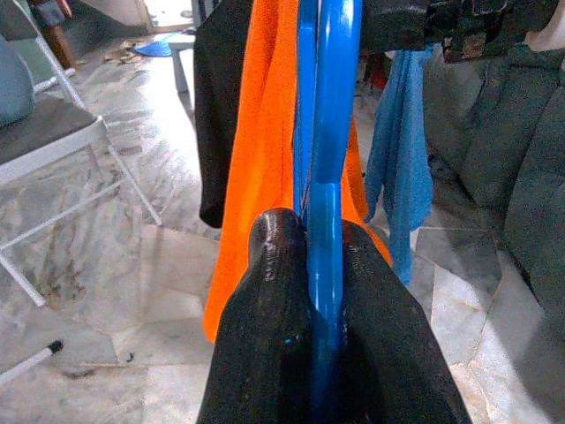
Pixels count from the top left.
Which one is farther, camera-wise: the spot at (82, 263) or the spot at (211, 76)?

spot at (82, 263)

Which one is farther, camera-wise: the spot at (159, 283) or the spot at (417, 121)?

spot at (159, 283)

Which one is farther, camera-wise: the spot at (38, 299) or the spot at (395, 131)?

spot at (38, 299)

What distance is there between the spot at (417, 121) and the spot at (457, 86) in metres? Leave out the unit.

0.451

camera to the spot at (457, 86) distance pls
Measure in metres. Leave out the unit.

1.002

